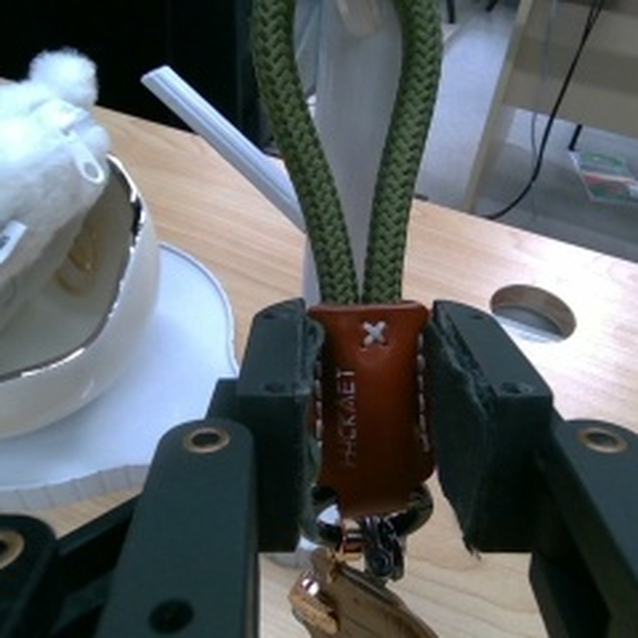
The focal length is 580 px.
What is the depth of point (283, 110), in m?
0.097
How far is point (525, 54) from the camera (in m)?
1.273
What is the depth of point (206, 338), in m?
0.287
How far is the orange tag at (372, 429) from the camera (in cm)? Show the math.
Real size ≈ 3.5 cm
Opposite edges: (367, 307), (376, 514)
Apparent size = √((376 − 367)² + (514 − 307)²) = 207 px
Distance = focal length × real size / apparent size = 580 × 3.5 / 207 = 9.8 cm
